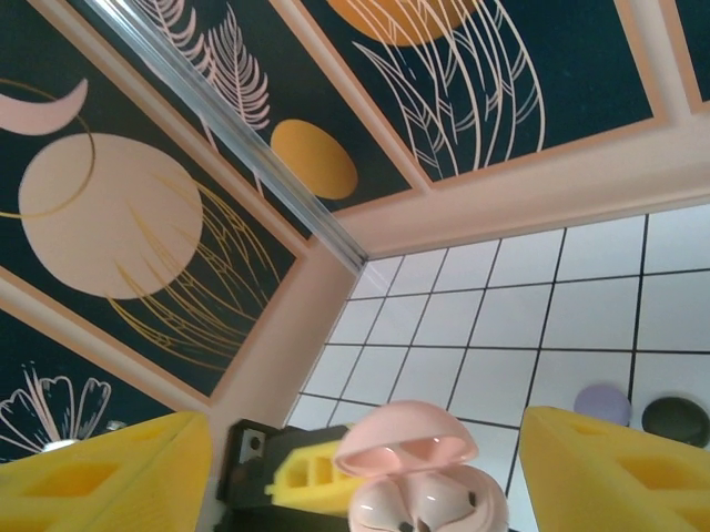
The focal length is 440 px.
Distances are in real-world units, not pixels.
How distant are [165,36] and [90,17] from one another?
107mm

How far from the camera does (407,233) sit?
84.1cm

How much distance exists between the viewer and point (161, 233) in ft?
2.306

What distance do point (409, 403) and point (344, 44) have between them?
56.0cm

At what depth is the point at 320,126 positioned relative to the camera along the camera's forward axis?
718 millimetres

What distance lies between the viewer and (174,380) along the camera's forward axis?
0.691 metres

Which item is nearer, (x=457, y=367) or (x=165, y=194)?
(x=457, y=367)

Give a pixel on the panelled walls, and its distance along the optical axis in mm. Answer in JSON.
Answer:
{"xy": [477, 67], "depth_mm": 526}

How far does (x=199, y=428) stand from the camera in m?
0.089

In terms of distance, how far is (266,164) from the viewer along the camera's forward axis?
827 millimetres

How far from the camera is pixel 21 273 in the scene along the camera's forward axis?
1.883ft

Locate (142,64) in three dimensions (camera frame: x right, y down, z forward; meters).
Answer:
(-0.345, -0.335, 0.706)

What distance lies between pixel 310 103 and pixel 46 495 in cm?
68.9

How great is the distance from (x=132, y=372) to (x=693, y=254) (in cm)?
74.5

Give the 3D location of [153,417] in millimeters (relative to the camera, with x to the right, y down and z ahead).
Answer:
(-306, 224, 663)

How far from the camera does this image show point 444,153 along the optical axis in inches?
25.71

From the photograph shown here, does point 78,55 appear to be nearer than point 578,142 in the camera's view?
No

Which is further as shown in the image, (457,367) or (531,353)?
(457,367)
